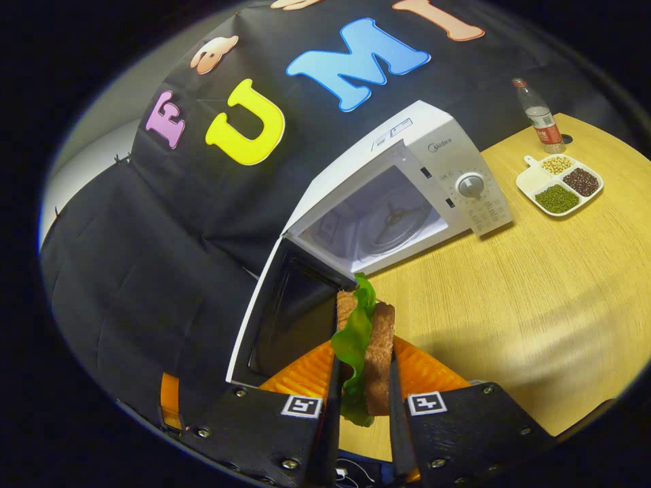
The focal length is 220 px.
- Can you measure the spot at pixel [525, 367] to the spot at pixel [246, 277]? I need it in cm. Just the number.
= 112.7
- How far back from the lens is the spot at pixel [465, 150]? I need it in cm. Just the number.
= 22.2
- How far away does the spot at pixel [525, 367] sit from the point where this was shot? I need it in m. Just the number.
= 0.138
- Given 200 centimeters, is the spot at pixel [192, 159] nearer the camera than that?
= yes
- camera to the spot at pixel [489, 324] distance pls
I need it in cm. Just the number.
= 22.3
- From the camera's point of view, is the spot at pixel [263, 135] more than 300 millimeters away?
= yes
